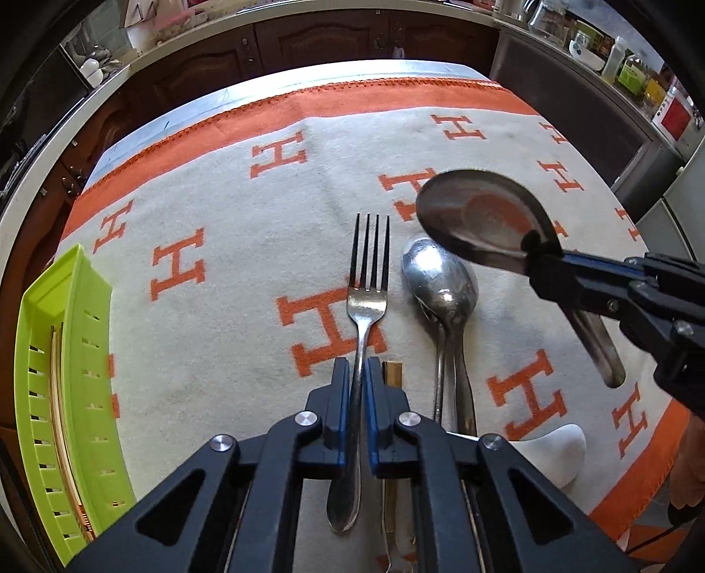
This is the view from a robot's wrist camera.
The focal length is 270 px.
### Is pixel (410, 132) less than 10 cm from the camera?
no

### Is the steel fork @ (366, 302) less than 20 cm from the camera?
yes

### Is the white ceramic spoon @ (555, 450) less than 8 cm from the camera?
no

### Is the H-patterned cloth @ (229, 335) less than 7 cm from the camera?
no

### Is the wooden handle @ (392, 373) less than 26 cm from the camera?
yes

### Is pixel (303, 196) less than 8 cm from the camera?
no

